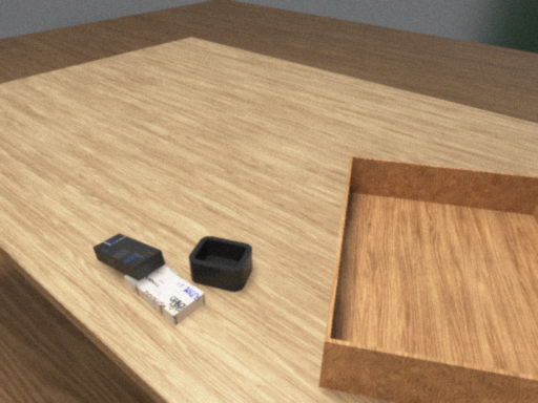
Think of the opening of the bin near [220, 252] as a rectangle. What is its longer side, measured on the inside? about 6.2 cm
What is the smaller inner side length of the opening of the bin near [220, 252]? about 4.4 cm
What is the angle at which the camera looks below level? about 34°
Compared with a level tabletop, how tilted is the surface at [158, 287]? about 0°
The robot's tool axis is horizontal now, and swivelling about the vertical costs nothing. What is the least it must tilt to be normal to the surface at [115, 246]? about 76°
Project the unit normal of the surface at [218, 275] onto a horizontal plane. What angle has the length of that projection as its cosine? about 0°
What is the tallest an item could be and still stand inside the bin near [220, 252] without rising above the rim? about 2.9 cm
